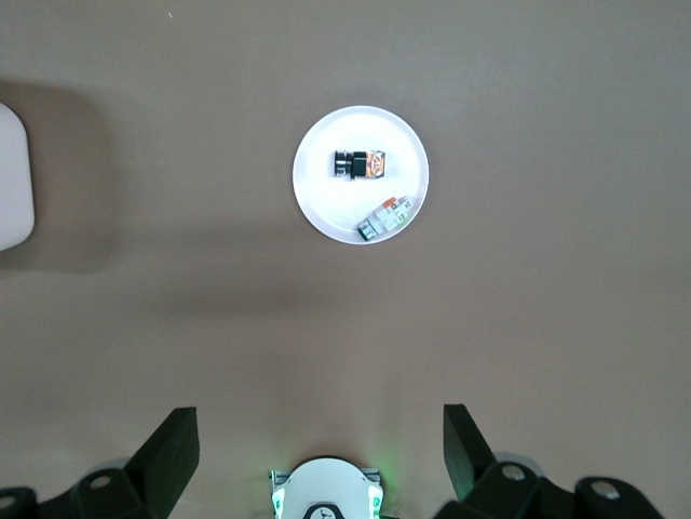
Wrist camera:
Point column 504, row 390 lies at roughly 26.3 inches from the camera.
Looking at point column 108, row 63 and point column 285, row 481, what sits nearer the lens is point column 108, row 63.
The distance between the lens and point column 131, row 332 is 25.0 inches.
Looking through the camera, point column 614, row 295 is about 24.7 inches away.
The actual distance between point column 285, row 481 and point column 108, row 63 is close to 26.9 inches.
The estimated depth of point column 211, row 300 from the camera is 24.5 inches.
